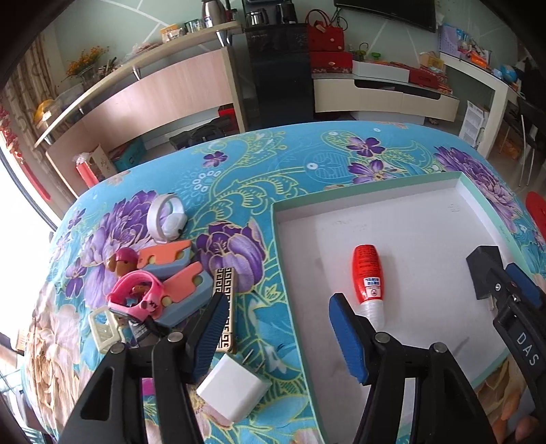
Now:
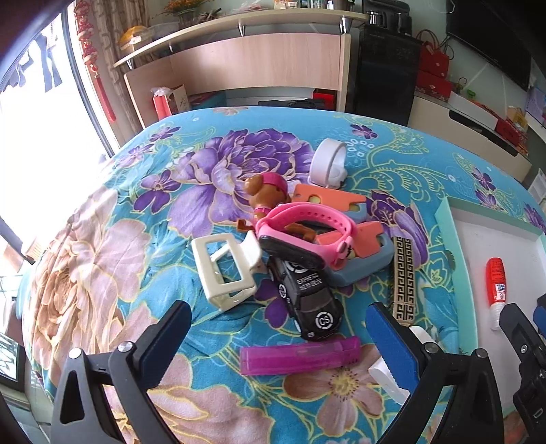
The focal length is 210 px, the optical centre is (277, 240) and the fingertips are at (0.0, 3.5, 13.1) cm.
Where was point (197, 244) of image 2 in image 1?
[90, 318]
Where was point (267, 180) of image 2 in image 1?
[117, 257]
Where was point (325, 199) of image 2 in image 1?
[158, 256]
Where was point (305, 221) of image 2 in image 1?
[141, 283]
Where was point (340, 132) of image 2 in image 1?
[192, 171]
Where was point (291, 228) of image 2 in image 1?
[136, 290]
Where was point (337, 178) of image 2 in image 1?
[174, 229]
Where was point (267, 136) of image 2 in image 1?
[137, 201]
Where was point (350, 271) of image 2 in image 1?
[167, 316]
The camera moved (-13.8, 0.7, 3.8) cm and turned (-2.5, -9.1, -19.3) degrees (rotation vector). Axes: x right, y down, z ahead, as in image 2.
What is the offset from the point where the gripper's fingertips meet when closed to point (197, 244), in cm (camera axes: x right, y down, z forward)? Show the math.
Match in image 1: (90, 318)
Lens distortion: too large to triangulate
Depth ≈ 14.8 cm
Right of the camera ≈ -5.9 cm
Down from the camera ≈ 0.2 cm
Offset = (right, down, depth) - fingertips = (-5.9, 0.2, 14.8) - (0.0, 3.5, 13.1) = (-5.9, -3.3, 1.7) cm
Between the fingers? no
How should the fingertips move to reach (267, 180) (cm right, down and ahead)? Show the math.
Match in image 1: (117, 257)
Lens distortion: too large to triangulate
Depth ≈ 17.9 cm
Right of the camera ≈ -0.9 cm
Down from the camera ≈ -5.3 cm
Offset = (right, down, depth) - fingertips = (-0.9, -5.3, 17.9) - (0.0, 3.5, 13.1) = (-0.9, -8.8, 4.8) cm
Between the fingers? no
